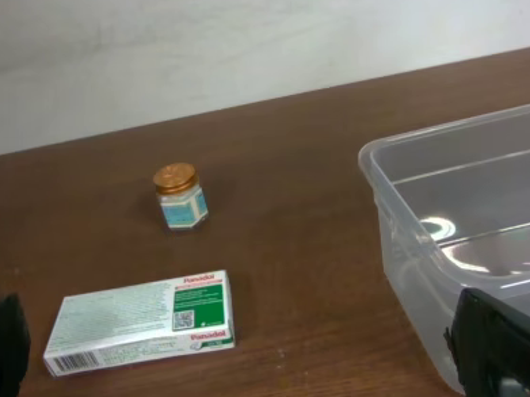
width of the small gold-lidded jar at pixel column 178, row 184 in scene: 3.9cm
the small gold-lidded jar at pixel column 178, row 184 longest dimension: 6.1cm
further back: the small gold-lidded jar at pixel column 178, row 184 or the container at pixel column 527, row 191: The small gold-lidded jar
